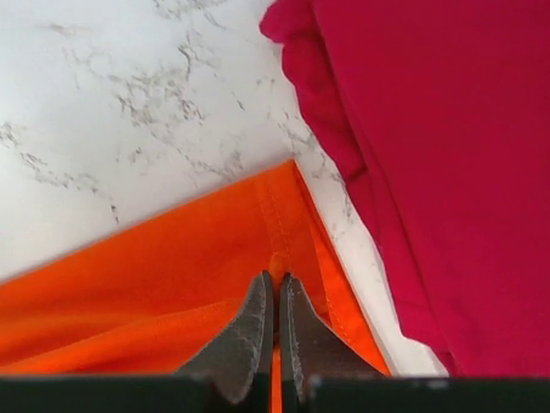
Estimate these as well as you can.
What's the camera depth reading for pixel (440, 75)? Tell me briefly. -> 17.4 cm.
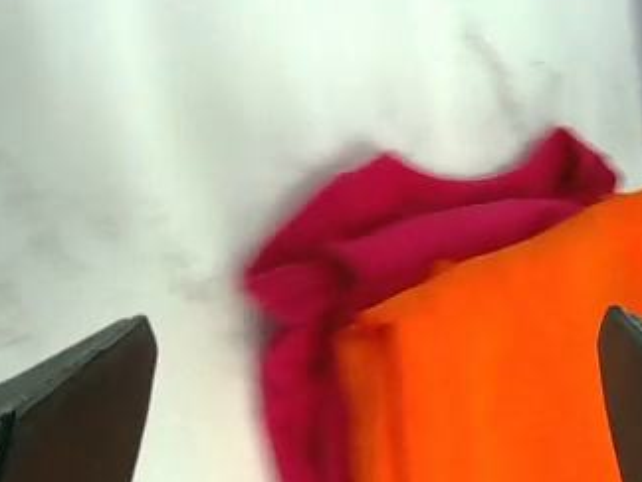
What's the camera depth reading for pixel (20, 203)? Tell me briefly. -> 18.8 cm.
